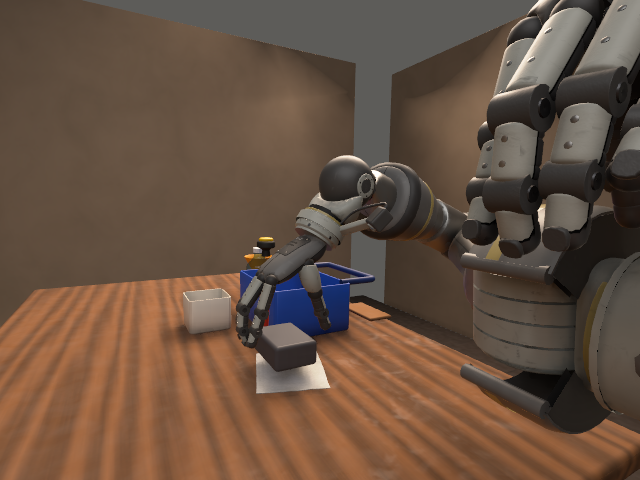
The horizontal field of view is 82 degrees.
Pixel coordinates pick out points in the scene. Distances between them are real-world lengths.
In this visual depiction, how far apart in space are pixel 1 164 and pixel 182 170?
1.103 metres

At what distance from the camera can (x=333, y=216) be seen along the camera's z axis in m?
0.449

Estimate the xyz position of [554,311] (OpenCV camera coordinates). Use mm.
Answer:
(194, 59, 303)

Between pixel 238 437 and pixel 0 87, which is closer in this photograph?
pixel 238 437

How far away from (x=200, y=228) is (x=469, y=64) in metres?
2.571

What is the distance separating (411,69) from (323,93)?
929mm

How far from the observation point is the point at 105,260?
8.844 ft

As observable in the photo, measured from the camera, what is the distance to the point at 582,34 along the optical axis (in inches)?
4.30

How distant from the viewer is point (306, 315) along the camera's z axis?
36.69 inches

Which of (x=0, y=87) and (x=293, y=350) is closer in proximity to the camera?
(x=293, y=350)

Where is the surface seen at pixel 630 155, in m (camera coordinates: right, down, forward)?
(0.074, -0.020, 0.088)

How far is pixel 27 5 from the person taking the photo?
2.344m

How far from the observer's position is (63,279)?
2.584 m

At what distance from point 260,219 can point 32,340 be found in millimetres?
2383

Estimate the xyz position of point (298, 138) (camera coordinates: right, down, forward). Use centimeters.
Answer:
(-19.5, -92.1, 332.8)

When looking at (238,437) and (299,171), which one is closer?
(238,437)

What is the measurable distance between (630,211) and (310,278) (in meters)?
0.310

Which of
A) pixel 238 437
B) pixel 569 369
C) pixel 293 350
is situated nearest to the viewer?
pixel 569 369

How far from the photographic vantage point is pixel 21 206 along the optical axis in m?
2.432

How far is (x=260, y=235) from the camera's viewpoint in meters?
3.248

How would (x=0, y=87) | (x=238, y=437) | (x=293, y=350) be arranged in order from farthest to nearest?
(x=0, y=87) > (x=293, y=350) > (x=238, y=437)

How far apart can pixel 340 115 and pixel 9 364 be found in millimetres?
3217

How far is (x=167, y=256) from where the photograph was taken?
289.7 cm
